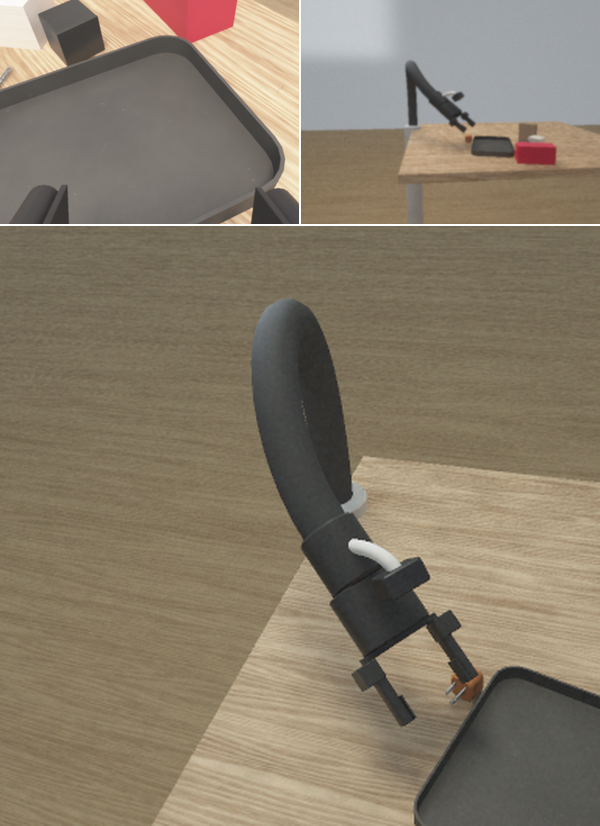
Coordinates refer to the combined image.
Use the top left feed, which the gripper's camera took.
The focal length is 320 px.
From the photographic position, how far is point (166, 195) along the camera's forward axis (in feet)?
0.647

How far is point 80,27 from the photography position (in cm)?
26.2

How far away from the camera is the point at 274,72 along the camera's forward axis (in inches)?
10.30

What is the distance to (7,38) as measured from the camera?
299 millimetres

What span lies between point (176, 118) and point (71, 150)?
79 millimetres

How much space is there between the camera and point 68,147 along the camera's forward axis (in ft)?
0.736

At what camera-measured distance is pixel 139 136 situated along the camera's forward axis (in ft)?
0.743

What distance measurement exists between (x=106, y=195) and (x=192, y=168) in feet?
0.191

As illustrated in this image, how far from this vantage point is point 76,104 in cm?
25.0

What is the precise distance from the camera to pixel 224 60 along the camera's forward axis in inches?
10.81

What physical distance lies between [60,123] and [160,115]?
75 millimetres

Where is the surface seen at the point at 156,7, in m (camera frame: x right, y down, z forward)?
(0.007, -0.104, 0.318)

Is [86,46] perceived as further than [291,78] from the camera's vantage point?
Yes

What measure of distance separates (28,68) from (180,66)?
0.136 meters

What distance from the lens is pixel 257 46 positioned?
0.928ft

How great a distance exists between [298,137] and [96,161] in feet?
0.457

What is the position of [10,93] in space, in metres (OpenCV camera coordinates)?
(-0.108, -0.014, 0.245)

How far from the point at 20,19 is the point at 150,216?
202 millimetres

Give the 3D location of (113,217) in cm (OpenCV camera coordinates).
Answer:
(-2.2, 6.3, 19.0)
